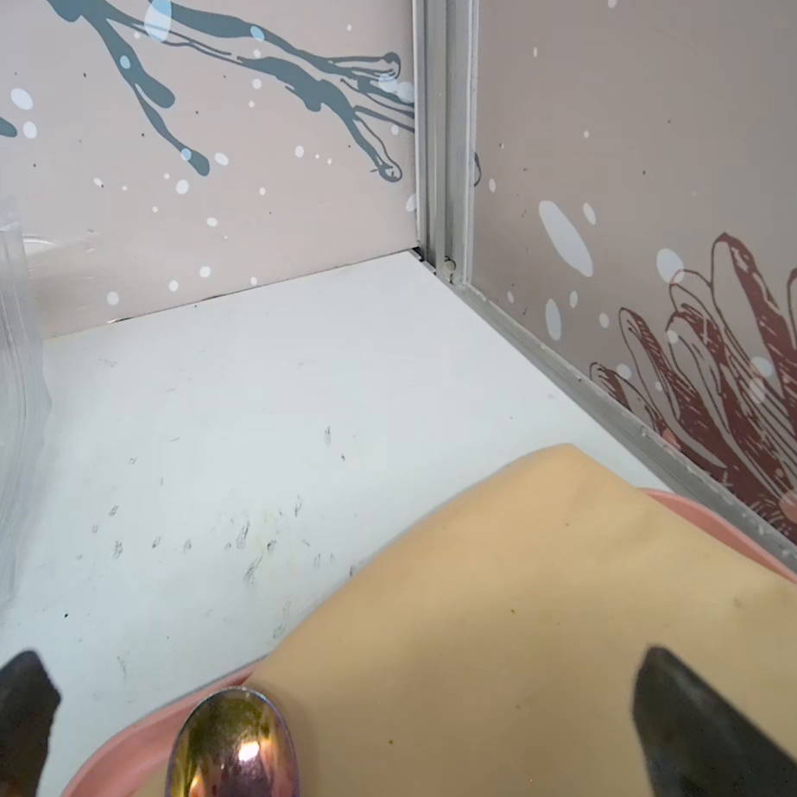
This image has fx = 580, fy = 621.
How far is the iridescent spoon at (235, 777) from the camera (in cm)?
17.2
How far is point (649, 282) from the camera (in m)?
0.348
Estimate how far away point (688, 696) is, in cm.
8.1
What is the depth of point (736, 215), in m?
0.286
